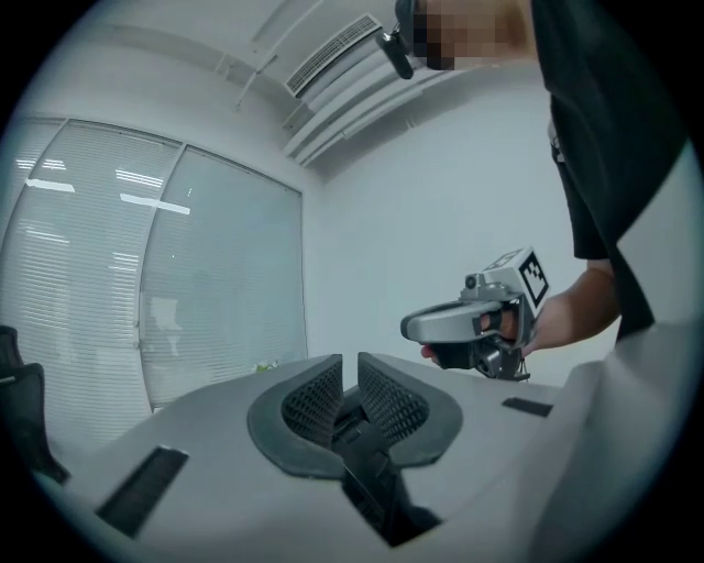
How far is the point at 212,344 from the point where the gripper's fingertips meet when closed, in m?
1.059

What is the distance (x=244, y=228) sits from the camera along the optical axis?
100.8cm

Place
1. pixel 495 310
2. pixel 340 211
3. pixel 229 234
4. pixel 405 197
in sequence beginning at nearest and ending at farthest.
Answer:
pixel 495 310 → pixel 229 234 → pixel 405 197 → pixel 340 211

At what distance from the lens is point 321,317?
1.402 meters

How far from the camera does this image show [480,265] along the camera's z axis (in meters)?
0.818

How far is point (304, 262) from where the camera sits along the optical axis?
1.376 m

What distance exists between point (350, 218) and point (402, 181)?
52.8 cm

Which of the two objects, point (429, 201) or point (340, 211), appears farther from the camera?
point (340, 211)

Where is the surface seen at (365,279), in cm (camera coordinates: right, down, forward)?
(10.3, 0.0, 125.7)

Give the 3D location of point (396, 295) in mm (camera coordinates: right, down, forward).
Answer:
(301, 105, 1101)

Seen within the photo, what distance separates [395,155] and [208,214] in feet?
4.879

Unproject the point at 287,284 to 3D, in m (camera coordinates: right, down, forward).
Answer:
(-0.492, 0.034, 1.216)

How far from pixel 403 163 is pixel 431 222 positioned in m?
0.600

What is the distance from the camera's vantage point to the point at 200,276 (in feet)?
2.463

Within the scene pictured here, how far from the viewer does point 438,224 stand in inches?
38.54

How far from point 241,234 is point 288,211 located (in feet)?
1.609

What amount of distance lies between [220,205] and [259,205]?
29.5 cm

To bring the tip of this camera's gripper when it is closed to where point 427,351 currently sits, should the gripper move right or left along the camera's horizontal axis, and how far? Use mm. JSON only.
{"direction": "right", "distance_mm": 83}

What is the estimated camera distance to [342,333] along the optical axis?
1.330 m

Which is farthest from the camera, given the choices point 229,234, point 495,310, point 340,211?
point 340,211

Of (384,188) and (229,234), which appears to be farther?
(384,188)

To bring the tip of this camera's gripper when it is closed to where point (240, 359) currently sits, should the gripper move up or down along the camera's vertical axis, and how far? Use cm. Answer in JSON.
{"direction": "down", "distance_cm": 43.0}

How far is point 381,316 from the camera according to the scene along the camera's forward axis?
3.779 ft

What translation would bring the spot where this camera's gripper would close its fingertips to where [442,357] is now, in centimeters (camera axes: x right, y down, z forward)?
(10.5, 4.4, 7.1)

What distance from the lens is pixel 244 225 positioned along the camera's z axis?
3.306 feet

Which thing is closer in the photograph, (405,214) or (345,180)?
(405,214)

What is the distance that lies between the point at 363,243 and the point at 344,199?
531 millimetres
